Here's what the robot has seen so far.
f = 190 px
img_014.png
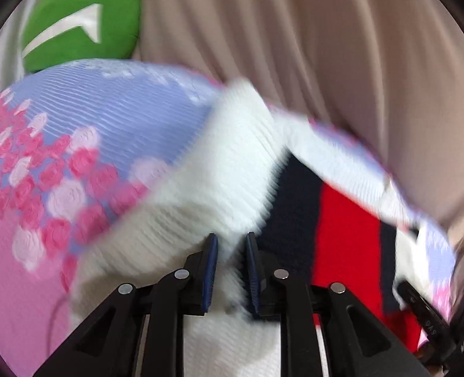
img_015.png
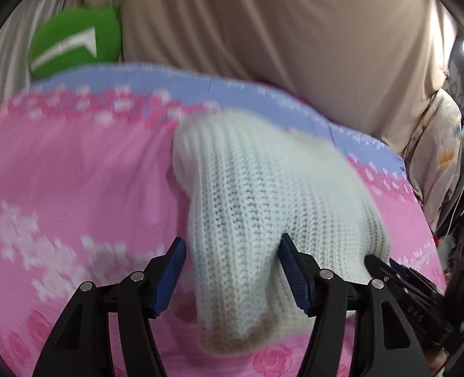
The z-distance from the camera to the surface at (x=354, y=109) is 50.7cm.
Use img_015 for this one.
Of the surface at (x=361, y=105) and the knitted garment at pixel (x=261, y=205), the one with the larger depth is the surface at (x=361, y=105).
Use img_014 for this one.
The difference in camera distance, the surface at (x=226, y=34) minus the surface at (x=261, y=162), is 8.9cm.
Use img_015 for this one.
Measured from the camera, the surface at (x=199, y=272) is 10.6cm away.
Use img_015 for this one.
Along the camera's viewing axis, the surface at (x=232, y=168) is 12.8cm out.
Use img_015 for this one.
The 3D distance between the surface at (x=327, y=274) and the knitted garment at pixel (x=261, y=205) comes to 5.9cm.
